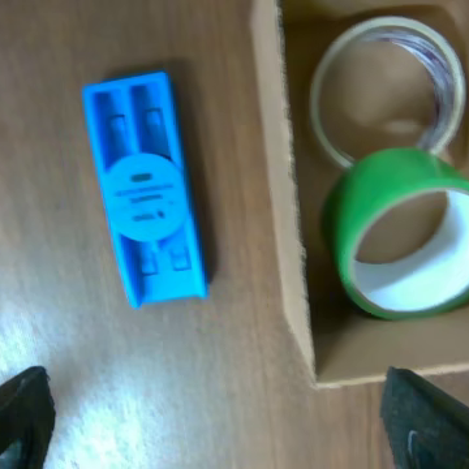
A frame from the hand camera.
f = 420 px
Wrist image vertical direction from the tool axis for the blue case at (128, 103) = up
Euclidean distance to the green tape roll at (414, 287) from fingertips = 209 mm
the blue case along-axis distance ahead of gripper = 198 mm
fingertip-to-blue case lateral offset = left: 59 mm
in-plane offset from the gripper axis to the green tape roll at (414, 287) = right: 120 mm; down: 70 mm
